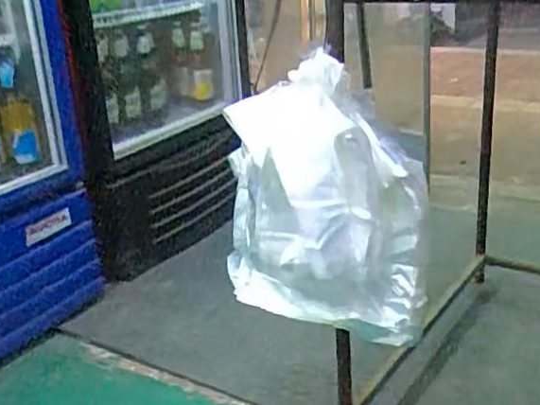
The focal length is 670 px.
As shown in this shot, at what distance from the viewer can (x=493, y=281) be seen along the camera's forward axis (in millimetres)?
1524

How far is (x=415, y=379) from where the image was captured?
4.426 feet

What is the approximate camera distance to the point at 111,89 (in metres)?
1.56

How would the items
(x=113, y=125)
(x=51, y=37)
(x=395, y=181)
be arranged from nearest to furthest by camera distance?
(x=395, y=181) < (x=51, y=37) < (x=113, y=125)

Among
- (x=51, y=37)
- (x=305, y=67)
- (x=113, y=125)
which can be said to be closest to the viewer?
(x=305, y=67)

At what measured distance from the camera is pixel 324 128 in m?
0.75

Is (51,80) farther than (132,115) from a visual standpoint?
No

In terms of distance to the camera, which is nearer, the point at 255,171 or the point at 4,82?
the point at 255,171

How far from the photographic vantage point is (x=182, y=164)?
5.138 feet

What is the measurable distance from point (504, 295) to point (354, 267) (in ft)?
2.72

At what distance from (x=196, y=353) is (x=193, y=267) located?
0.28 m

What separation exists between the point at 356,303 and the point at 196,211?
32.98 inches

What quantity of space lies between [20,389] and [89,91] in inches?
26.46

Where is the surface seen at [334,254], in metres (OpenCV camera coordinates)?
(0.077, 0.062, 0.802)

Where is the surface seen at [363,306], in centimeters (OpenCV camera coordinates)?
(12.1, 13.4, 86.4)

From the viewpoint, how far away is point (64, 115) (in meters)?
1.43

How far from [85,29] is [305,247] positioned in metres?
0.92

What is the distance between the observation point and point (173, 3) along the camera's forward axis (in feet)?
4.59

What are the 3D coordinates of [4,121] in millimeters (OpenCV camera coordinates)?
(-561, -171, 1412)

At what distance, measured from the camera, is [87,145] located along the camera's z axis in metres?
1.64

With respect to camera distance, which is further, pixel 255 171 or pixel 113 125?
pixel 113 125

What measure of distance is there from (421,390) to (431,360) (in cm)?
6.6

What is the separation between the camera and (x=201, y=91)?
1.63 meters
